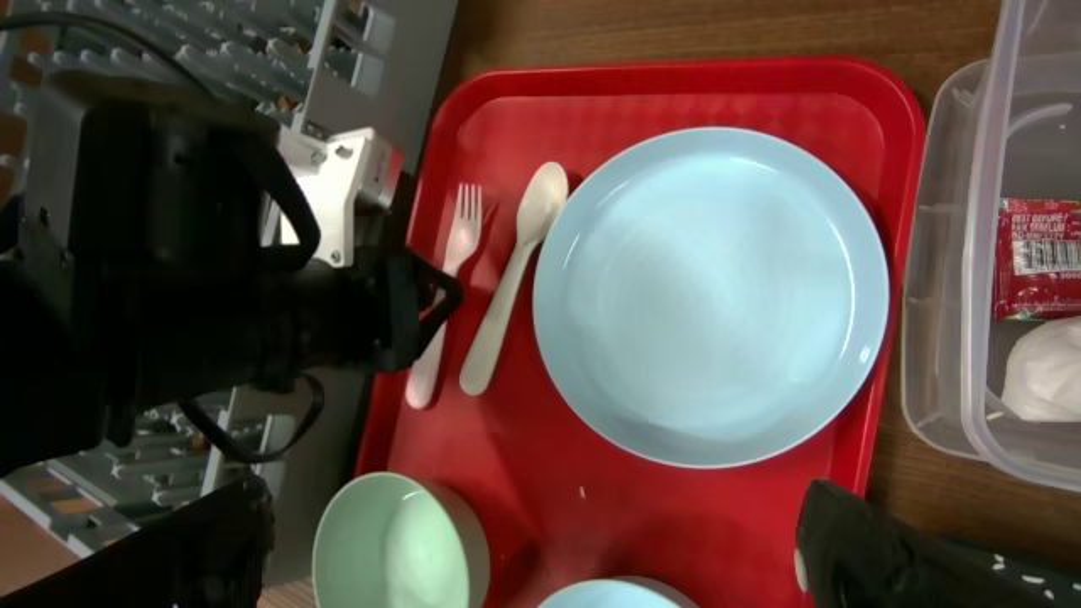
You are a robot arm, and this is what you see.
- Which side of the plate seen at (x=711, y=287) would you tap to send it toward the middle of the picture, right or left?
= right
- If only the right half of the picture were blacked out, would the white tissue be mostly blacked out too?
= yes
